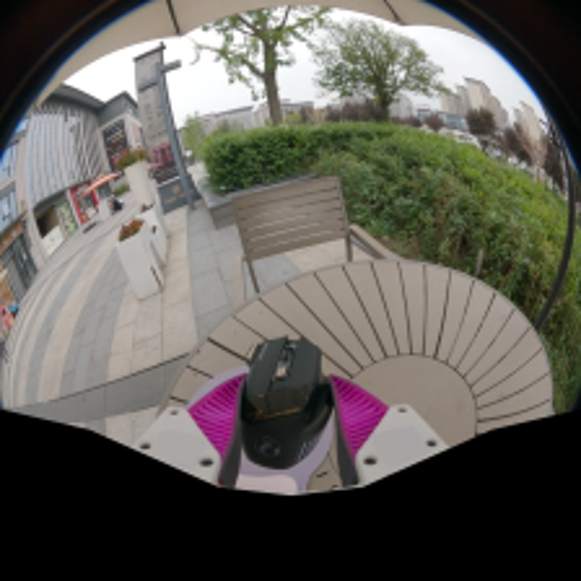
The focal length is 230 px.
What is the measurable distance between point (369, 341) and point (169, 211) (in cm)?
522.8

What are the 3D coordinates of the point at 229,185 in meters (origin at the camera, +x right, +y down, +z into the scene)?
(-0.887, -1.511, 2.970)

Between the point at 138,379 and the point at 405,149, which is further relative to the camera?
the point at 405,149

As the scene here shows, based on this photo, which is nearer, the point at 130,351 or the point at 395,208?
the point at 130,351

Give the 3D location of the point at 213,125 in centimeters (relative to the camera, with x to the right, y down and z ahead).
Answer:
(-172.6, -368.5, 388.0)

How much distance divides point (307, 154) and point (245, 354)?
3.462m

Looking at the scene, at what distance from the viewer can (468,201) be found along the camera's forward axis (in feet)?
4.133

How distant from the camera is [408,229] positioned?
1840 mm

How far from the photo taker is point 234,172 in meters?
2.873

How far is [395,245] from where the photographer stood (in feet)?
6.464

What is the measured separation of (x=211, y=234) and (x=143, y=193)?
248.1cm

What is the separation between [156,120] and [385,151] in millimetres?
4688

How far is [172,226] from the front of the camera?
348.2 centimetres

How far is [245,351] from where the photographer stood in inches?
15.89

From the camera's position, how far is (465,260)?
135.5 cm

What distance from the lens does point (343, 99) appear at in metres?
3.714

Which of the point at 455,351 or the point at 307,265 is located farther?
the point at 307,265

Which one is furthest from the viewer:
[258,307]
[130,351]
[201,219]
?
[201,219]

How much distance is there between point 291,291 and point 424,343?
0.304m

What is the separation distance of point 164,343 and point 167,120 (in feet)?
14.212

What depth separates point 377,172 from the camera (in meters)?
2.105

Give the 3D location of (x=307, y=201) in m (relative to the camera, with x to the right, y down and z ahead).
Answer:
(0.074, -0.394, 0.956)

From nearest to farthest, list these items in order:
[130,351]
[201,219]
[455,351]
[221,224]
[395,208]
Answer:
[455,351] < [130,351] < [395,208] < [221,224] < [201,219]
